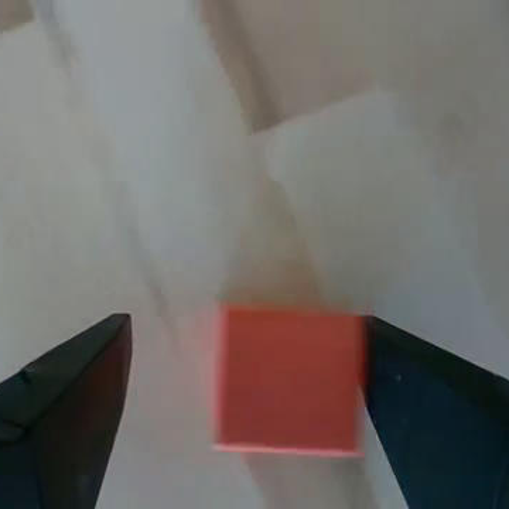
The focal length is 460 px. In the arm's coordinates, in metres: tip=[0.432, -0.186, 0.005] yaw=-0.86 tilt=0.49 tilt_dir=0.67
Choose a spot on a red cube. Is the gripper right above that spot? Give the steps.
Red cube: at (291, 381)
Going straight down, the gripper lands at: (252, 338)
Error right in the picture ≈ 0.006 m
Error up in the picture ≈ -0.008 m
Picture right, in the arm's axes = (cos(yaw), sin(yaw)) = (cos(-0.86), sin(-0.86)) = (0.652, -0.758)
Picture up, in the arm's axes = (-sin(yaw), cos(yaw)) = (0.758, 0.652)
Move = error right * picture right + error up * picture up = 0.006 * (0.652, -0.758) + (-0.008) * (0.758, 0.652) = (-0.002, -0.010) m
Target = tip + move = (0.432, -0.186) + (-0.002, -0.010) = (0.430, -0.196) m
Distance to move = sqrt((-0.002)^2 + (-0.010)^2) = 0.010 m
Lined up (within 0.02 m)? 0.010 < 0.02, so yes
